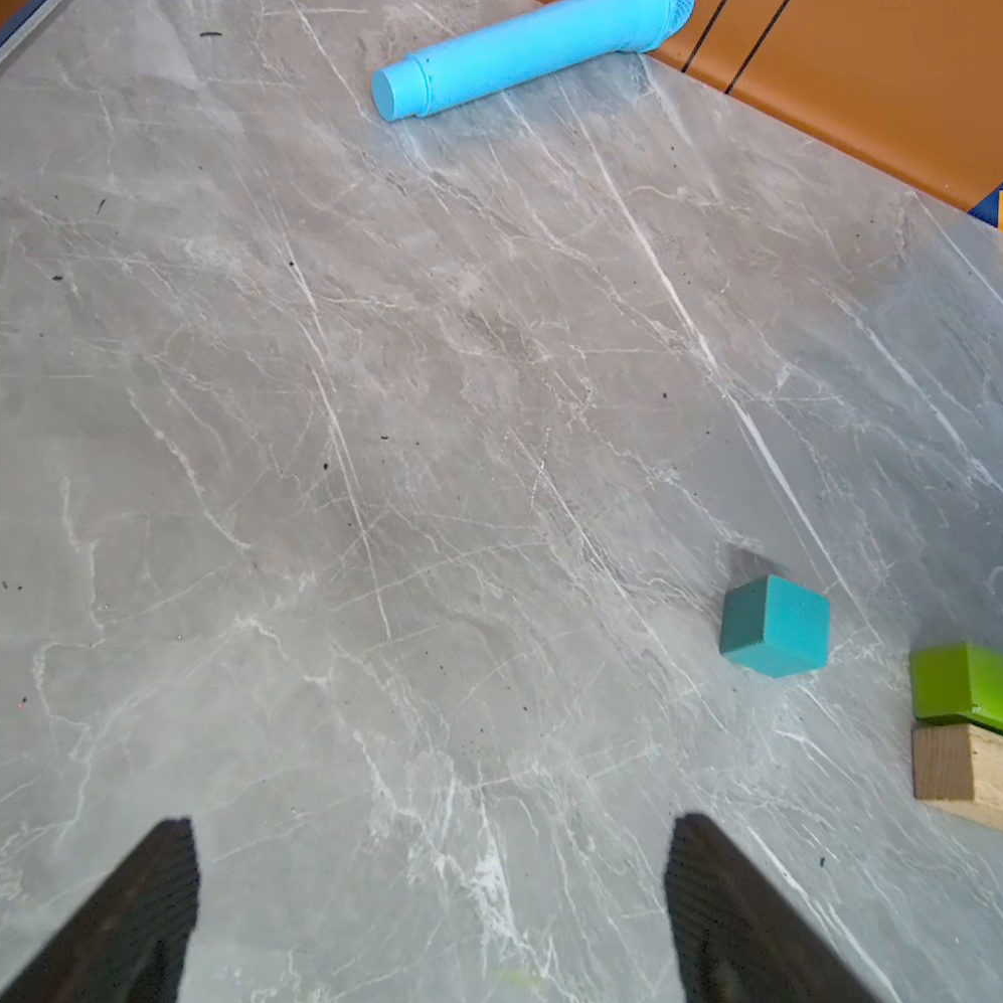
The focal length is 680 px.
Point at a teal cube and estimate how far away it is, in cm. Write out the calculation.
Position in the image: (772, 614)
Opposite edges: (771, 676), (781, 578)
Span in pixels = sqrt((781 - 771)^2 + (676 - 578)^2) = 99 px
True span ≈ 4.1 cm
Distance from the camera = focal length * true span / span in pixels = 680 * 4.1 / 99 = 28.2 cm
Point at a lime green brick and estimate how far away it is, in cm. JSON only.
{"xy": [966, 680], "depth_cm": 29.5}
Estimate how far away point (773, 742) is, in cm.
29.4
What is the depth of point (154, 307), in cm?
30.7
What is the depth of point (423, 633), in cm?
27.8
